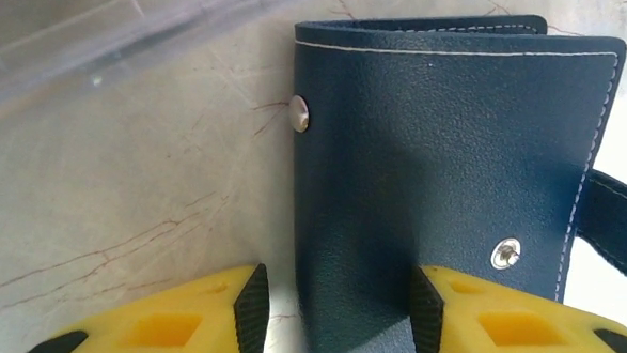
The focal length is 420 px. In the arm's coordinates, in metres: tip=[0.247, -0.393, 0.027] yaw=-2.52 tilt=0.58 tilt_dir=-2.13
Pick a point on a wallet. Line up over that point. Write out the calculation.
Wallet: pixel (447, 140)
Going straight down, the gripper lands at: (339, 287)
Offset right in the picture ≈ 0.018 m
Offset up in the picture ≈ 0.034 m
Picture right, in the arm's axes = (cos(yaw), sin(yaw)) = (cos(-2.52), sin(-2.52)) = (-0.813, -0.582)
Picture up, in the arm's axes = (-sin(yaw), cos(yaw)) = (0.582, -0.813)
Move = offset right · picture right + offset up · picture up = 0.018 · (-0.813, -0.582) + 0.034 · (0.582, -0.813) = (0.005, -0.038) m
Goal = tip + move = (0.247, -0.393) + (0.005, -0.038) = (0.252, -0.431) m
Distance to move = √(0.005² + (-0.038)²) = 0.038 m
Lined up to begin with (within 0.02 m)? 0.038 ≥ 0.02, so no
